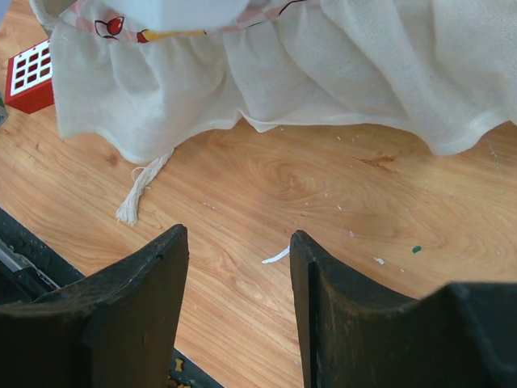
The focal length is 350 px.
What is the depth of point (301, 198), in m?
0.27
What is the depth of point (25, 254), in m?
0.41
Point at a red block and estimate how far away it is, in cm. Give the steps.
Position in the image: (30, 68)
Opposite edges: (26, 50), (29, 113)
Apparent size = sqrt((29 - 26)^2 + (113 - 50)^2) = 63 px
Physical size: about 7.5 cm
Distance from the camera = focal length * physical size / apparent size = 350 * 7.5 / 63 = 41.7 cm
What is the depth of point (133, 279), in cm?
9.0
